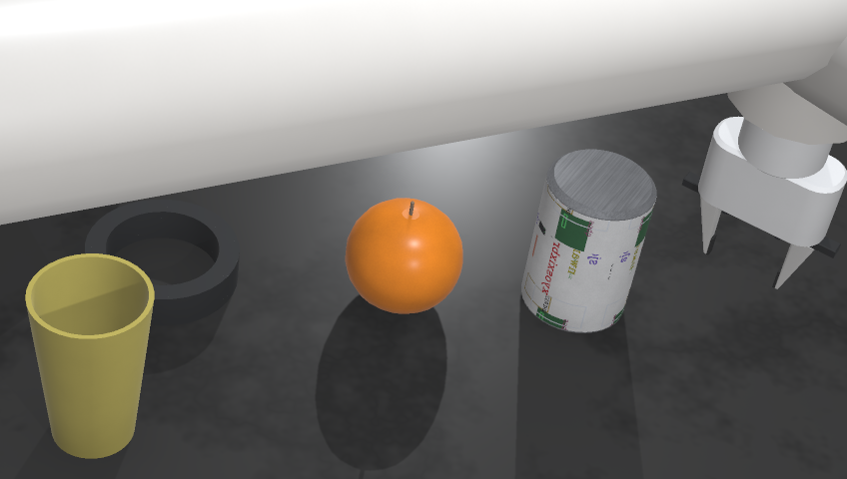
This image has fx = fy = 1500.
Depth of the cup at (91, 365) from the viewer, in inches?
33.0

Depth of the can at (587, 239) from the viewer, in inches?
38.6

Depth of point (127, 300) from the viewer, in inches?
34.8

